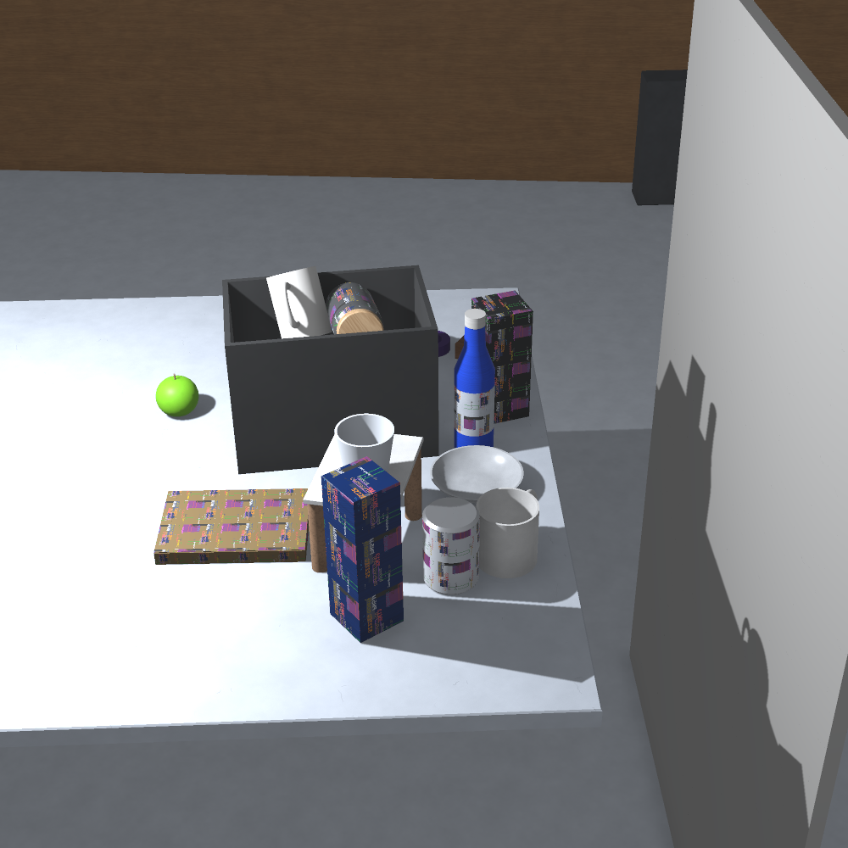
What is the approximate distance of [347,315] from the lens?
1.93 m

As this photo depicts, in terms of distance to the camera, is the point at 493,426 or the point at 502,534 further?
the point at 493,426

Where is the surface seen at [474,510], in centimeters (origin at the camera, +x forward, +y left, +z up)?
(174.0, -6.5, -11.1)

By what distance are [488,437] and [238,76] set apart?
3.39 metres

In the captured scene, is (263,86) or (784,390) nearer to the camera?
(784,390)

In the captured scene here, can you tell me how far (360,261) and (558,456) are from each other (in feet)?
4.29

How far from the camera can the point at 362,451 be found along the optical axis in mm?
1706

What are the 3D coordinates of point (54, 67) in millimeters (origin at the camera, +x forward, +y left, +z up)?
(5074, 1388, 1340)

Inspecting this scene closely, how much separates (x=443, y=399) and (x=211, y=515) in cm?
46.1

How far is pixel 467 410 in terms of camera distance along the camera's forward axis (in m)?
1.98

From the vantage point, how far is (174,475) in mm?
1999

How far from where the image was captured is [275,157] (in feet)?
17.08

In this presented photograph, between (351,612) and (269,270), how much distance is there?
9.940ft

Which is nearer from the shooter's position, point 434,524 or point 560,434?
point 434,524

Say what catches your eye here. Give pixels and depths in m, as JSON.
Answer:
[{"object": "bottle", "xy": [474, 386], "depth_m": 1.955}]

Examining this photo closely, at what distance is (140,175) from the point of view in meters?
5.26

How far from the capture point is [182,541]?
1836mm

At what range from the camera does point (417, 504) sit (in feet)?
6.19
